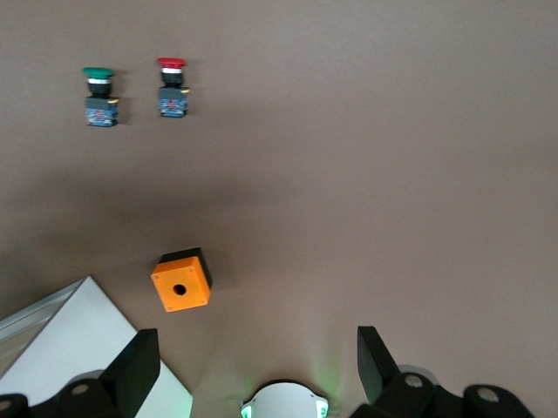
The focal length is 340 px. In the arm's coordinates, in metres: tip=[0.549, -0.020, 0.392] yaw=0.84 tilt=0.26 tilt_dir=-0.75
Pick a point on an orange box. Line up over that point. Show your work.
Orange box: pixel (180, 278)
Going straight down, the gripper lands at: (272, 156)
Gap right in the picture ≈ -0.150 m
Gap up in the picture ≈ -0.186 m
Picture right, in the arm's axes = (cos(yaw), sin(yaw)) = (cos(0.84), sin(0.84)) = (0.667, 0.745)
Picture up, in the arm's axes = (-sin(yaw), cos(yaw)) = (-0.745, 0.667)
Move = gap right * picture right + gap up * picture up = -0.150 * (0.667, 0.745) + (-0.186) * (-0.745, 0.667) = (0.039, -0.236) m
Target = tip + move = (0.549, -0.020) + (0.039, -0.236) = (0.588, -0.256) m
Length of the move = sqrt(0.039^2 + (-0.236)^2) = 0.239 m
Lined up already (within 0.02 m)? 0.239 >= 0.02, so no
